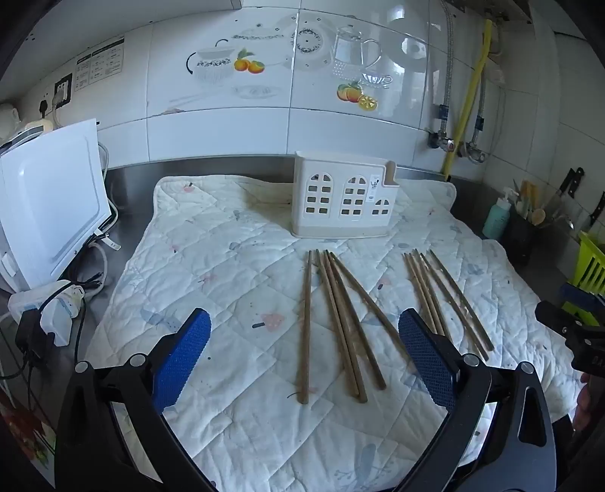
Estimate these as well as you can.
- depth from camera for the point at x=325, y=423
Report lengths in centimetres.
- The point at x=325, y=423 sits about 15.9cm away.
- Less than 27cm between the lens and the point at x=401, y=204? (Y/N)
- N
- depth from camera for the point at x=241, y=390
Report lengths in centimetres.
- 17.9cm or so.
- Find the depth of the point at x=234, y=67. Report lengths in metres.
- The point at x=234, y=67 sits about 0.364m away.
